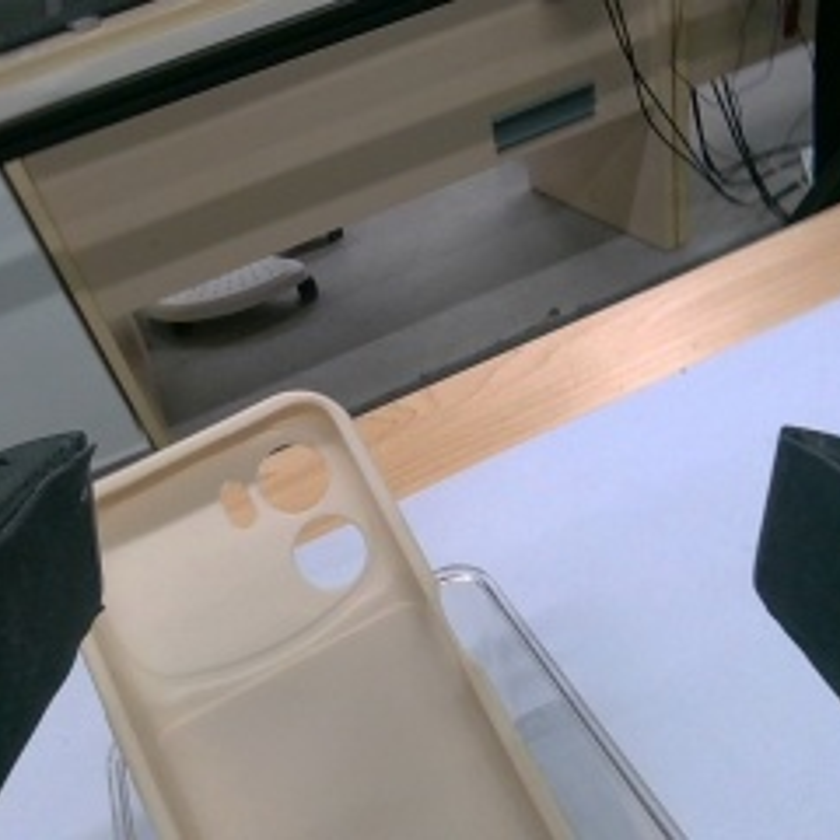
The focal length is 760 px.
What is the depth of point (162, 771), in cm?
17.4
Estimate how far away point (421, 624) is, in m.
0.19
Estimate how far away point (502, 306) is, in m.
1.67
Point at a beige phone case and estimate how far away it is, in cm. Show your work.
Pixel: (281, 645)
Endpoints: (131, 769), (439, 603)
Size in the image = √((439 - 131)² + (769 - 603)²) = 350 px
Real size ≈ 8.0 cm
Depth = focal length × real size / size in the image = 760 × 8.0 / 350 = 17.4 cm
